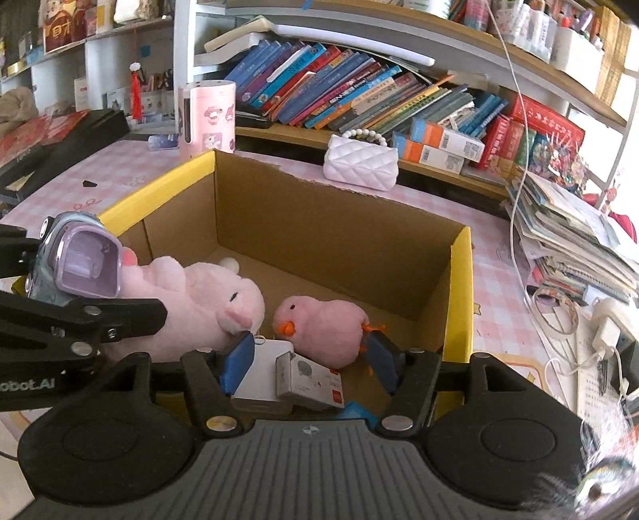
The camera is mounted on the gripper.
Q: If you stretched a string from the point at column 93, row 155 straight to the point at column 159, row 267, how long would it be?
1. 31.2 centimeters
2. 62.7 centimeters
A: 2. 62.7 centimeters
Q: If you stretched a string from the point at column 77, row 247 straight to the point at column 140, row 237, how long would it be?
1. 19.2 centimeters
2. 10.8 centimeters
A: 2. 10.8 centimeters
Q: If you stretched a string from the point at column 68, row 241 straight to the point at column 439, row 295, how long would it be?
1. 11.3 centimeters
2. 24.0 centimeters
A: 2. 24.0 centimeters
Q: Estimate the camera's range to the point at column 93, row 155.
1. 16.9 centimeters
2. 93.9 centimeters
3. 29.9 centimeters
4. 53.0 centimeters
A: 4. 53.0 centimeters
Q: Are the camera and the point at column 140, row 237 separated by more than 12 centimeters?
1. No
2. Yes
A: 2. Yes
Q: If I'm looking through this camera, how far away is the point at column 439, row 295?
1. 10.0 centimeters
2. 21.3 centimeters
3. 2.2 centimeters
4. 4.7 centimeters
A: 2. 21.3 centimeters
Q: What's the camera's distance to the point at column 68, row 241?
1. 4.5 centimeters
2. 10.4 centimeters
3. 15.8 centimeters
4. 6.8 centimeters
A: 2. 10.4 centimeters
